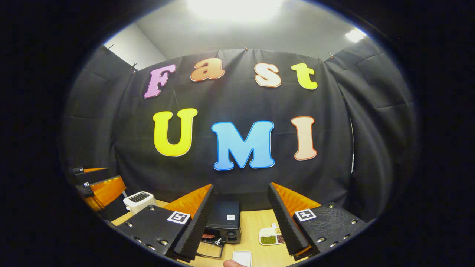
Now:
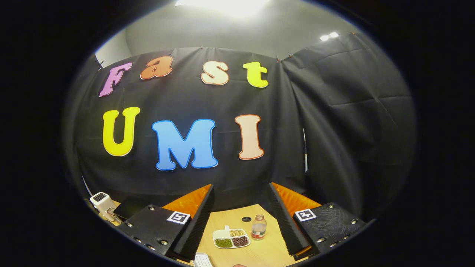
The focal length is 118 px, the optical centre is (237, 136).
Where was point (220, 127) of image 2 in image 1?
[278, 128]
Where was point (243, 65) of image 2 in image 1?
[292, 67]
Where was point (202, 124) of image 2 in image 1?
[262, 126]
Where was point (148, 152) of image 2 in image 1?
[205, 153]
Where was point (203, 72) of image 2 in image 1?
[256, 74]
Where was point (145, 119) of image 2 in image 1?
[202, 120]
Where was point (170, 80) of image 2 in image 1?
[224, 82]
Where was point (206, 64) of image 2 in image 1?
[256, 66]
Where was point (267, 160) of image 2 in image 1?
[319, 161]
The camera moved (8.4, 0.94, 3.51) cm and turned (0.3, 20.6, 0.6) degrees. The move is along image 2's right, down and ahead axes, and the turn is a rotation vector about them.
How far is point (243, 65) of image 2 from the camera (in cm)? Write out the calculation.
Match in image 1: (292, 67)
Lens distortion: too large to triangulate
Depth ≈ 68.9 cm
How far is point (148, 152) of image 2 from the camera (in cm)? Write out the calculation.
Match in image 1: (205, 153)
Lens distortion: too large to triangulate
Depth ≈ 46.9 cm
